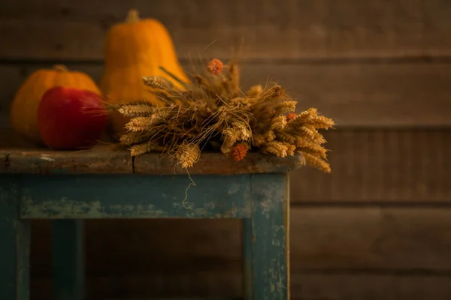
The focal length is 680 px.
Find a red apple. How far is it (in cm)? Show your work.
Position in the image: (71, 118)
Edge pixels: (37, 117), (107, 118)
Span in the image = √((107 − 37)² + (118 − 117)²) = 70 px
Physical span ≈ 7.8 cm
Distance from the camera = focal length × physical span ÷ span in the image = 680 × 7.8 ÷ 70 = 75.8 cm
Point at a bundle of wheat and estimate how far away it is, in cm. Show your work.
Position in the image: (223, 119)
Edge pixels: (115, 107), (331, 127)
Span in the image = √((331 − 115)² + (127 − 107)²) = 217 px
Physical span ≈ 22.7 cm
Distance from the camera = focal length × physical span ÷ span in the image = 680 × 22.7 ÷ 217 = 71.1 cm
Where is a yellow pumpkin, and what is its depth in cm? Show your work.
Position in the image: (136, 62)
Edge pixels: (112, 130), (152, 19)
Span in the image = √((152 − 112)² + (130 − 19)²) = 118 px
Physical span ≈ 15.0 cm
Distance from the camera = focal length × physical span ÷ span in the image = 680 × 15.0 ÷ 118 = 86.4 cm
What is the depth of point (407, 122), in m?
0.998
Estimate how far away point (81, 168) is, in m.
0.705
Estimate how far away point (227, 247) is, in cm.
100.9
